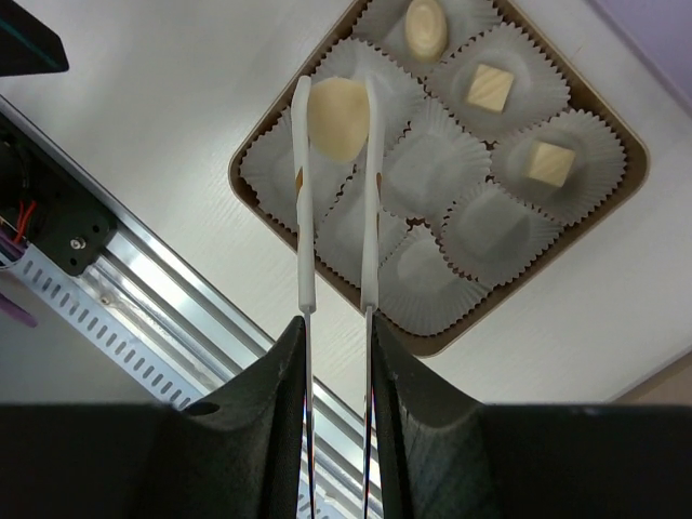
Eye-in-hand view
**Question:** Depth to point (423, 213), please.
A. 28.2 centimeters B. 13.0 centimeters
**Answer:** A. 28.2 centimeters

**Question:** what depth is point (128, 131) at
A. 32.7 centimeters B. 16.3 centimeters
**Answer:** A. 32.7 centimeters

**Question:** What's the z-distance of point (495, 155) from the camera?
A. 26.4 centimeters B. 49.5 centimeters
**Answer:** A. 26.4 centimeters

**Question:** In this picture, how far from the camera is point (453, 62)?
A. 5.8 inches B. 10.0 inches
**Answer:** B. 10.0 inches

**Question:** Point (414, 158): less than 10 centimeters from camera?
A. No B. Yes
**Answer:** A. No

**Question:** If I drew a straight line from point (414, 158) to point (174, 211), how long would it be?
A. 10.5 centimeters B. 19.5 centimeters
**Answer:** B. 19.5 centimeters

